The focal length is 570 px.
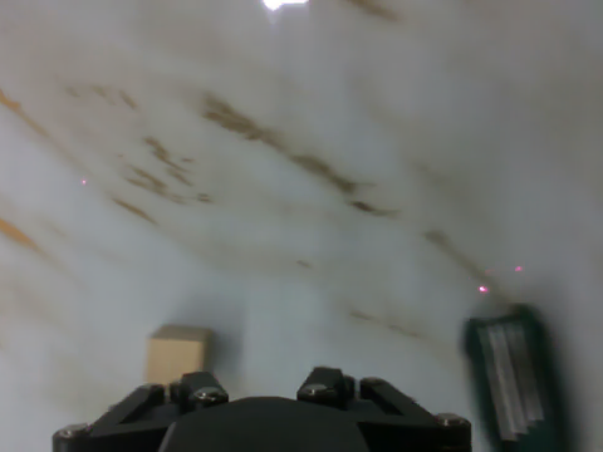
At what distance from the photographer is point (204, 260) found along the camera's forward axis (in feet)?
1.085

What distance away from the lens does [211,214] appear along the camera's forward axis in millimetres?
328

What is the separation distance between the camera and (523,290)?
33.3 cm

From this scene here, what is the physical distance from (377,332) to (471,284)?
60 millimetres

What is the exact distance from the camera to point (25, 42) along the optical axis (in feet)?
1.041

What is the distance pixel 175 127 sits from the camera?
323 mm

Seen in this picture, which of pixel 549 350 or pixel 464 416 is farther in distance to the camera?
pixel 464 416

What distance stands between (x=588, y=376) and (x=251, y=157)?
0.231m

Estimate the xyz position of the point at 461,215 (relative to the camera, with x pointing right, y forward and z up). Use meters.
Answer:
(0.091, 0.328, 0.006)

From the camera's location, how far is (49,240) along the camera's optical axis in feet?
1.080

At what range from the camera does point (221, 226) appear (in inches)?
12.94

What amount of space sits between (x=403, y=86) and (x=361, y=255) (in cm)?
9.9

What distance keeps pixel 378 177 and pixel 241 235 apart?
0.086m

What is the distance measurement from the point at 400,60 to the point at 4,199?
242 millimetres

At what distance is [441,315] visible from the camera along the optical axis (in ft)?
1.096

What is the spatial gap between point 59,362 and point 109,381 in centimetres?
3.2

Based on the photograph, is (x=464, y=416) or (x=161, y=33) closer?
(x=161, y=33)

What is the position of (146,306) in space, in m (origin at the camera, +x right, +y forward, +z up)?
(-0.092, 0.333, -0.048)

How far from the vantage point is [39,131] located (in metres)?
0.323

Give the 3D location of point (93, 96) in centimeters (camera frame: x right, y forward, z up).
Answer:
(-11.9, 32.1, 7.5)
